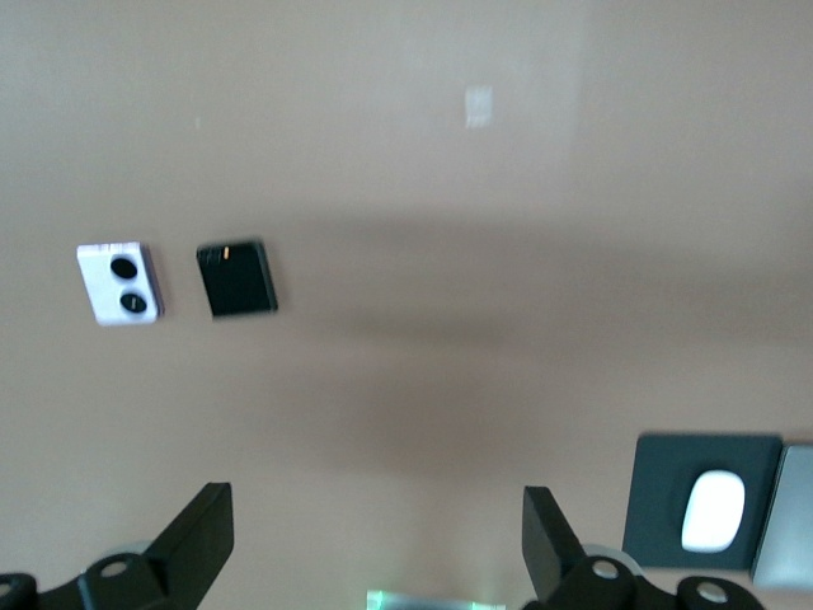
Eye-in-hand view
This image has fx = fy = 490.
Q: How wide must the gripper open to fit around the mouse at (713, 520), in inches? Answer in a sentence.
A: For the mouse at (713, 520), the width is 2.4 inches.
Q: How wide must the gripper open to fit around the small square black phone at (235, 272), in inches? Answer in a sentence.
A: For the small square black phone at (235, 272), the width is 2.9 inches.
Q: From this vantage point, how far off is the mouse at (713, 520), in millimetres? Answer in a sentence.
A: The distance between the lens and the mouse at (713, 520) is 576 millimetres.
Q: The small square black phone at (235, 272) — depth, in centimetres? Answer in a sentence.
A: From where the picture was taken, the small square black phone at (235, 272) is about 52.8 centimetres away.
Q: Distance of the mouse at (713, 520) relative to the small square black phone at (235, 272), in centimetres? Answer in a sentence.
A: Between the small square black phone at (235, 272) and the mouse at (713, 520), the distance is 61.9 centimetres.
